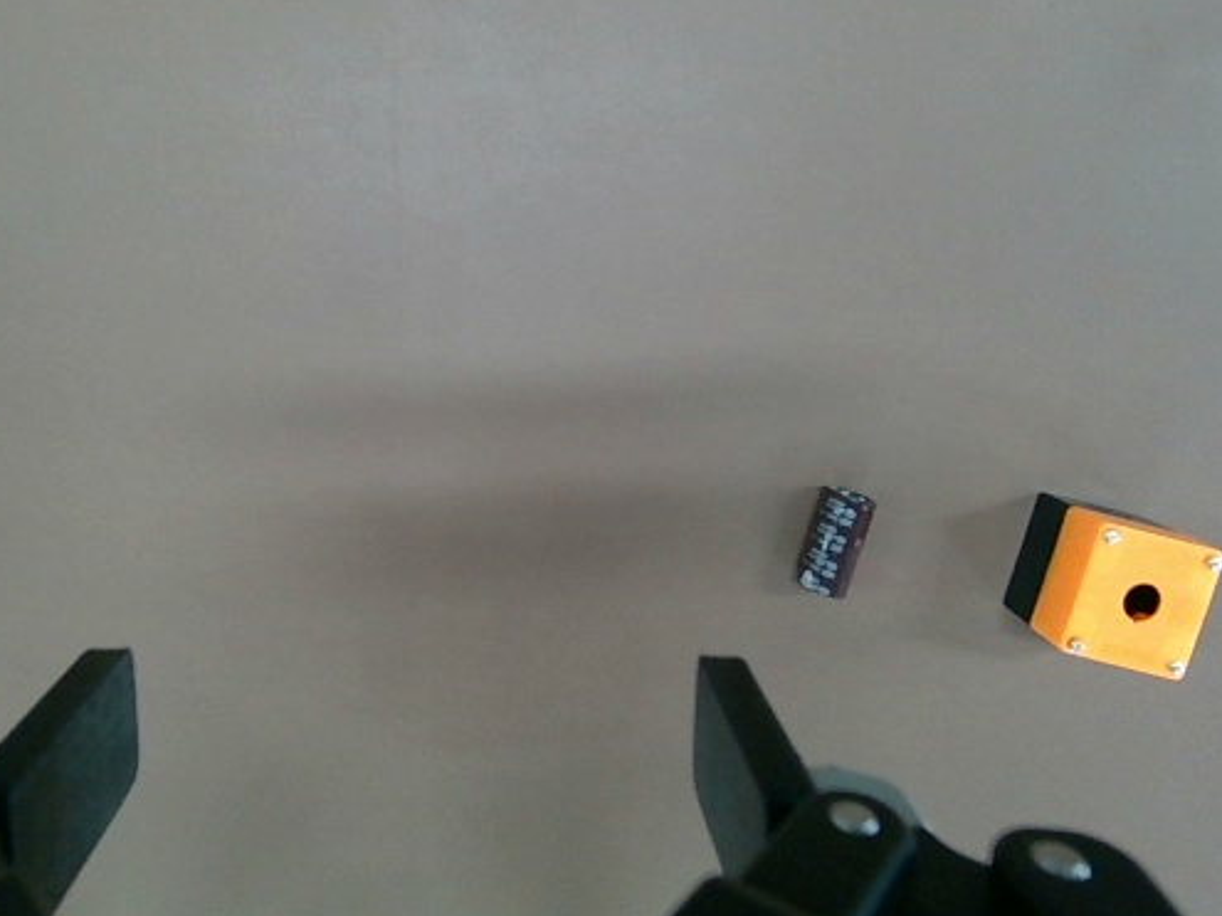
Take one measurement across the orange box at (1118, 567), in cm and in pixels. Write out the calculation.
True size ≈ 8.3 cm
Edge pixels: (1088, 658), (1135, 517)
Apparent size = √((1135 - 1088)² + (658 - 517)²) = 149 px
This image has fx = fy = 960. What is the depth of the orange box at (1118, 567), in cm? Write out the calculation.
Depth = focal length × true size / apparent size = 960 × 8.3 / 149 = 53.5 cm
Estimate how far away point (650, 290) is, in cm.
57.1
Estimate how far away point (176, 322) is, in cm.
57.8
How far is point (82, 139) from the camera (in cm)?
56.6
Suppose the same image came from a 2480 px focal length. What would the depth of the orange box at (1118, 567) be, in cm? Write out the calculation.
Depth = focal length × true size / apparent size = 2480 × 8.3 / 149 = 138.1 cm
